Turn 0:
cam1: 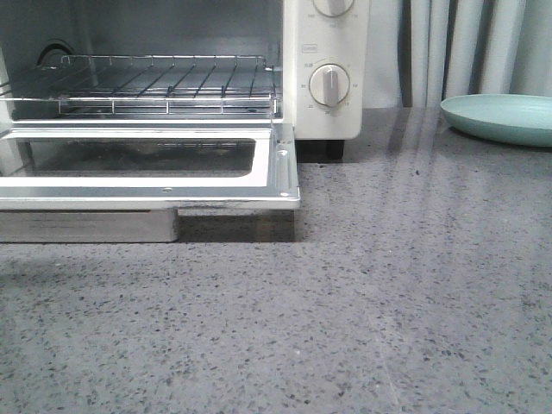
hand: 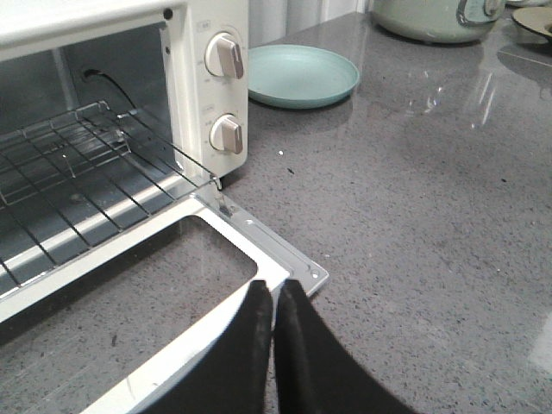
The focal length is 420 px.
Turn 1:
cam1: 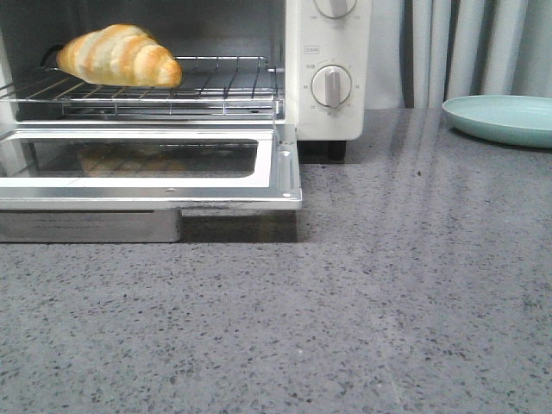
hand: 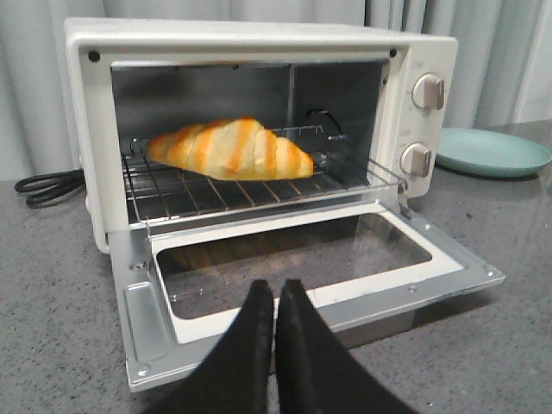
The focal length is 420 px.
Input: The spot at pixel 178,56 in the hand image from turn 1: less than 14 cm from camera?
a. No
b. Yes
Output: a
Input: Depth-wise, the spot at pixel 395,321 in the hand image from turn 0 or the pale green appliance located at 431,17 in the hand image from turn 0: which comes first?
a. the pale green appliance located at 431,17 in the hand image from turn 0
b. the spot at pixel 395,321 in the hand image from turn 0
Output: b
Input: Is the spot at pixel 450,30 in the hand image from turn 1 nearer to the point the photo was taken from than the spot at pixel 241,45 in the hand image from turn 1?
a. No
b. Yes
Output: a
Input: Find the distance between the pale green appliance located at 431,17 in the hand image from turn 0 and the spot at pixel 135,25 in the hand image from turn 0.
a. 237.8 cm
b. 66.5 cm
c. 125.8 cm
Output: b
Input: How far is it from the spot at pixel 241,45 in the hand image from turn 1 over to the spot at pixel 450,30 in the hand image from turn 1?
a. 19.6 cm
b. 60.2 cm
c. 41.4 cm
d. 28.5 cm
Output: b
